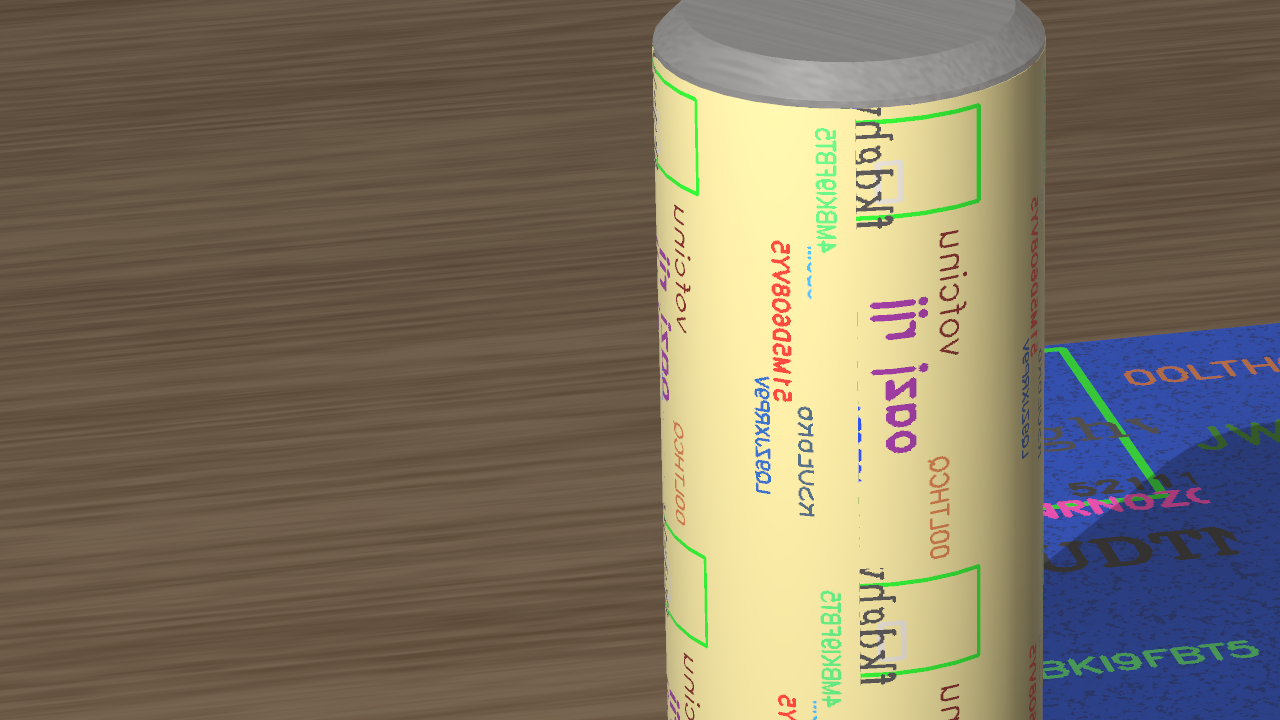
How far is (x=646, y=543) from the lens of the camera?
2.614 m

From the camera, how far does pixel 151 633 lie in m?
2.536

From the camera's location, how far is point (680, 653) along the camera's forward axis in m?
0.789

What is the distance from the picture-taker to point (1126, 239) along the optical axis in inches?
116.28

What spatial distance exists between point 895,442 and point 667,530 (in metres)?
0.043

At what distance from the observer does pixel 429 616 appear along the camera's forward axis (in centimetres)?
254.6

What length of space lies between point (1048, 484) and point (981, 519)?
6.99 inches

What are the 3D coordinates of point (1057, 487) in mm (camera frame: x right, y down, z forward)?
(70, 21, 944)

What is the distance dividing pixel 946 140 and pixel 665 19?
0.152 feet

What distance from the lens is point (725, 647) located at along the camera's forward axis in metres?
0.778

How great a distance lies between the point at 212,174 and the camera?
10.084ft

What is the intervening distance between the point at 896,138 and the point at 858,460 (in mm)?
46

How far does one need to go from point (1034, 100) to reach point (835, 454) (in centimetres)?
5.4

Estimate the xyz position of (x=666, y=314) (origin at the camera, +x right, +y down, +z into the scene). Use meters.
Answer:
(0.004, -0.006, 0.772)

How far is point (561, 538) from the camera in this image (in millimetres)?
2621

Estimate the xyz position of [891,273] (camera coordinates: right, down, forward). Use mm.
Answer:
(33, -11, 749)

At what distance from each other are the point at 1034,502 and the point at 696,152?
7.2 centimetres

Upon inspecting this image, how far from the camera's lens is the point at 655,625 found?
2.532 metres
